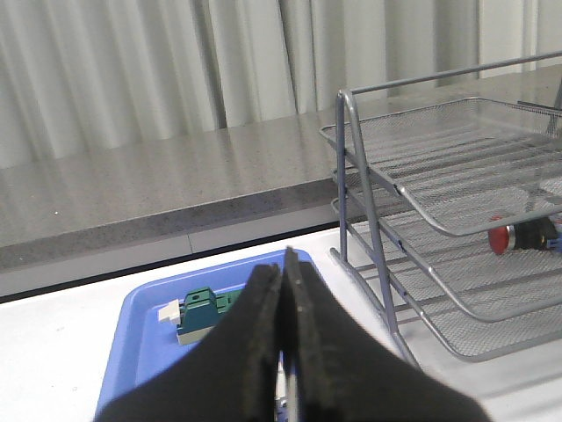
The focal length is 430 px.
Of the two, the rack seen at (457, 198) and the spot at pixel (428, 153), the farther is the spot at pixel (428, 153).
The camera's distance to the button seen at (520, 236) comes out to 40.6 cm.
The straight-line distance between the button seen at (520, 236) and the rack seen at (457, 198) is 6.5 cm.
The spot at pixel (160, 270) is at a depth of 71.5 cm.
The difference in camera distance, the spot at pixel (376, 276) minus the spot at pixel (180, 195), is -16.6 cm.
